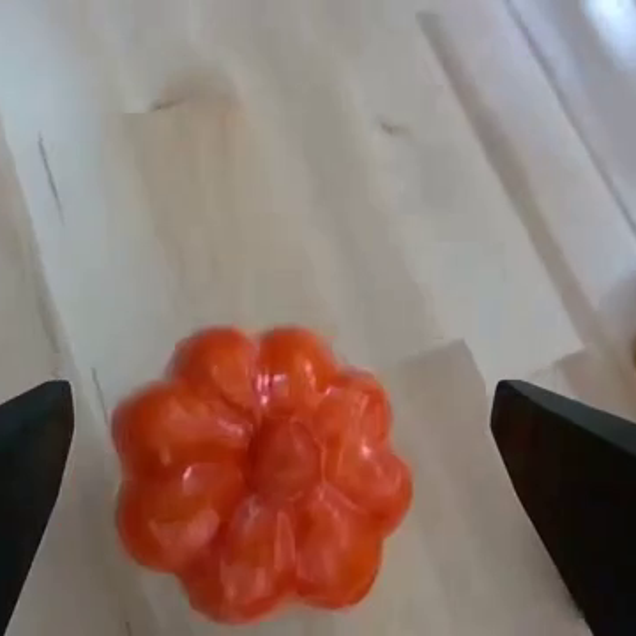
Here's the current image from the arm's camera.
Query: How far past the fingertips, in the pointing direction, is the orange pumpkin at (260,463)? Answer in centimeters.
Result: 1.9 cm
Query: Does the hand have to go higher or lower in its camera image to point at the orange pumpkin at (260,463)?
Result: down
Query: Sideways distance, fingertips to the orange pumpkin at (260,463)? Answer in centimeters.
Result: left 0.6 cm
